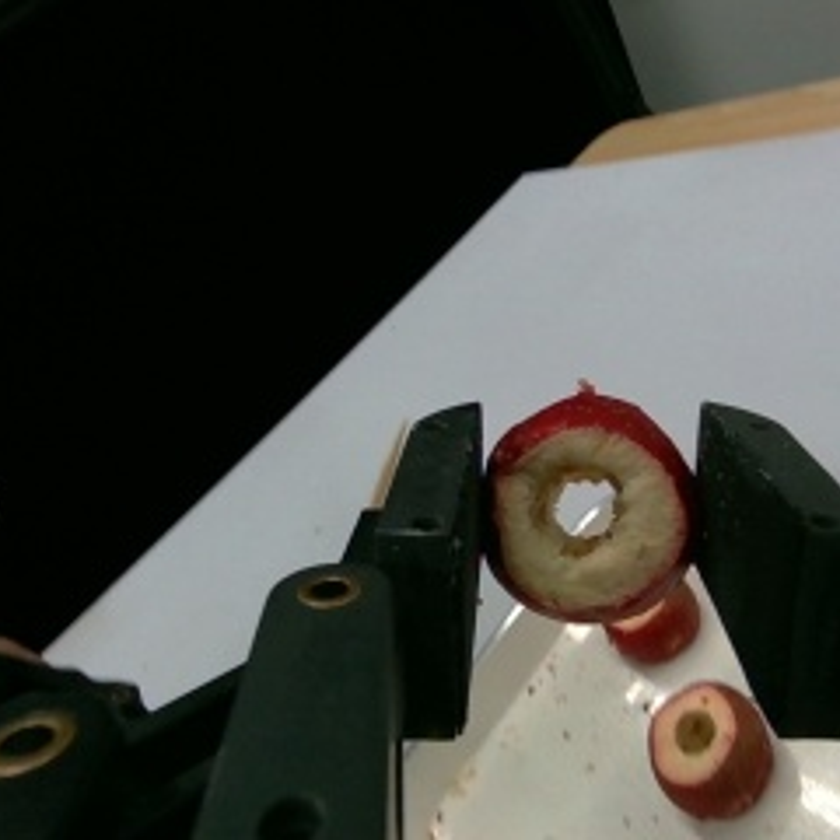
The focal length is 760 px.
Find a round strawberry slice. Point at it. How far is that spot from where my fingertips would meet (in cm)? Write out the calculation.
Where the fingertips would meet: pixel (582, 477), depth ≈ 11.2 cm
Round strawberry slice: pixel (589, 575), depth ≈ 8.4 cm
Forward = object depth − fingertip depth = 8.4 − 11.2 = -2.8 cm
Right of the fingertips ≈ -0.2 cm
Down from the fingertips ≈ 0.9 cm
Total distance = √(forward² + right² + down²) = √((-2.8)² + (-0.2)² + 0.9²) = 2.9 cm
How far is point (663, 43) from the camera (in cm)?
169.7
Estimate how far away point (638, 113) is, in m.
1.635
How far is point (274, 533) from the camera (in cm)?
42.2
